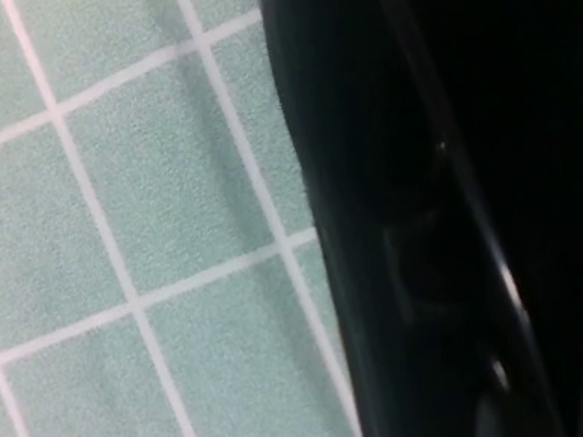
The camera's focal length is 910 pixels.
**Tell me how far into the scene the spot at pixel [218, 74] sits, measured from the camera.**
7.9 in

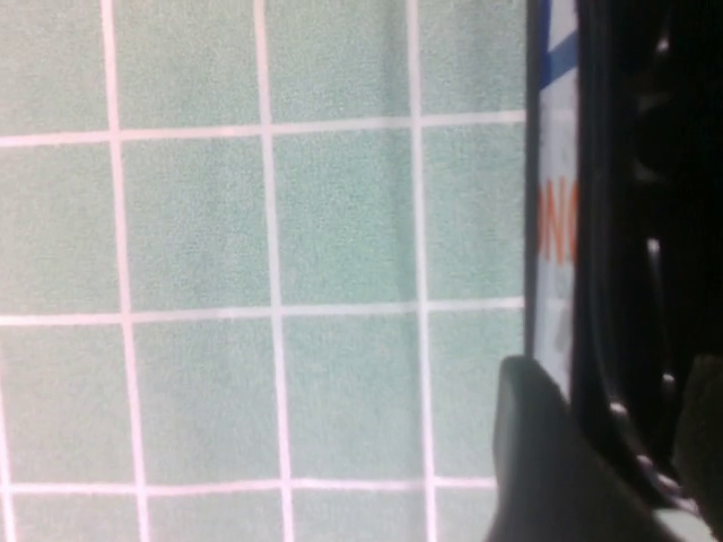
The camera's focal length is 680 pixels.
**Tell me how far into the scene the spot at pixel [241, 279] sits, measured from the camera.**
7.1 in

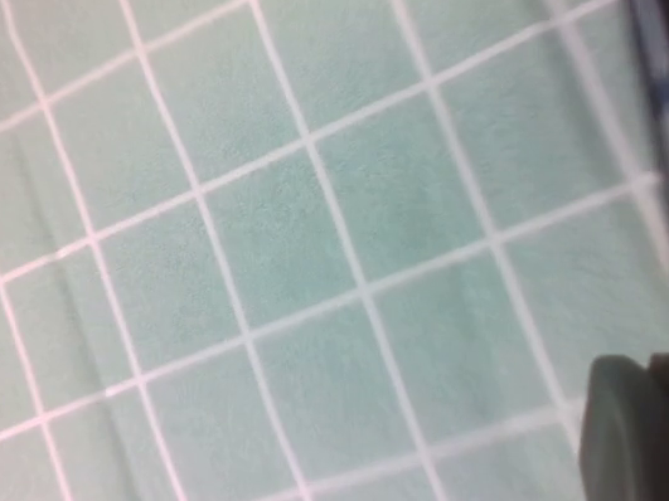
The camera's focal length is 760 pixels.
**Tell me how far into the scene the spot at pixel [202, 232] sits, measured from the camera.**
9.3 in

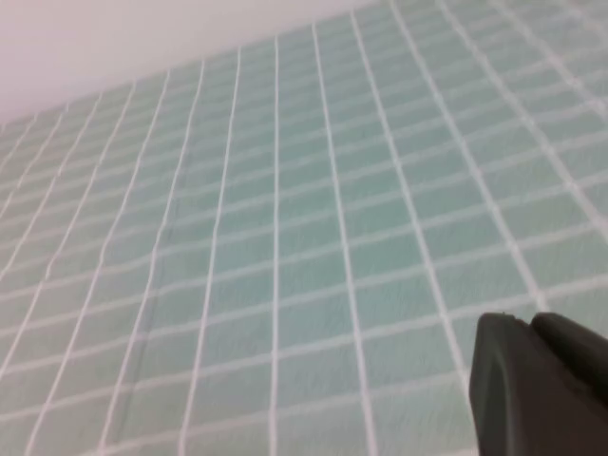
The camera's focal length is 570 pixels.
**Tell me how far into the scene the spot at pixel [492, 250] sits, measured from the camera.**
12.9 in

